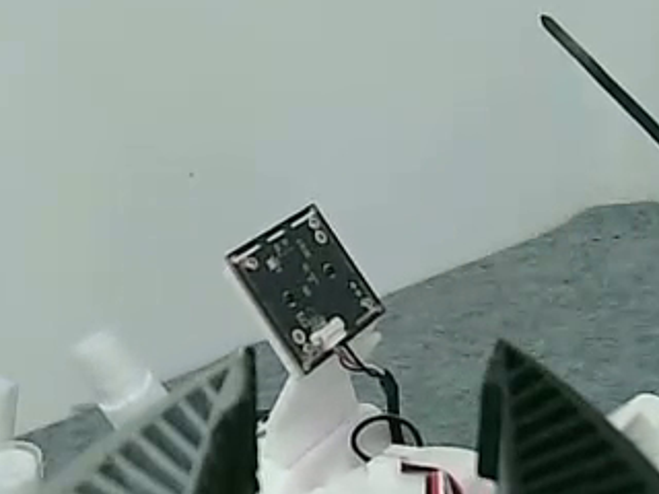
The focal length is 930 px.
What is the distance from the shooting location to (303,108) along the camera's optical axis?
623 millimetres

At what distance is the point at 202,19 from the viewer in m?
0.561

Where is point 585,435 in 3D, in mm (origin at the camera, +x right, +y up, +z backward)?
(29, -21, -104)

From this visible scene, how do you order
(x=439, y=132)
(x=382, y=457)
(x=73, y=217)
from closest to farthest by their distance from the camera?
1. (x=382, y=457)
2. (x=73, y=217)
3. (x=439, y=132)

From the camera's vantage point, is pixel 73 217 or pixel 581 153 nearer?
pixel 73 217

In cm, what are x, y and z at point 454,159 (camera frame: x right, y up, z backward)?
(9.8, 6.9, -72.2)

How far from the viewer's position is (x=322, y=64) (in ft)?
2.045

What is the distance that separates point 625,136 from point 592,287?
0.205 metres

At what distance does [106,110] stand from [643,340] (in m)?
0.375

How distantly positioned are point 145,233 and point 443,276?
264 millimetres

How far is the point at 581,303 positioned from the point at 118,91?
35.9 cm

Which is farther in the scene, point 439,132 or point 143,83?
point 439,132

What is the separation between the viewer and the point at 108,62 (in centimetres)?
53.2

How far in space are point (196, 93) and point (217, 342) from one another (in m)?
0.169

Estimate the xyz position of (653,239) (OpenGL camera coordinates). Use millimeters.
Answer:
(274, 6, -780)

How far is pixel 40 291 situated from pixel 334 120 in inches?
8.94

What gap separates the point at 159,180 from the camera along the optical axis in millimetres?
572

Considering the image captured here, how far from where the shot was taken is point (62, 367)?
0.565 m

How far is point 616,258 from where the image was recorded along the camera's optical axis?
749 mm

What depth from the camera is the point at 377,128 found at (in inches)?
26.28

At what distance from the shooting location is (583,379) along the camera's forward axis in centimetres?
57.4

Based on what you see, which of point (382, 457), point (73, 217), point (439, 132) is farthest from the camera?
point (439, 132)

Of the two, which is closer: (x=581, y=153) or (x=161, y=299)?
(x=161, y=299)
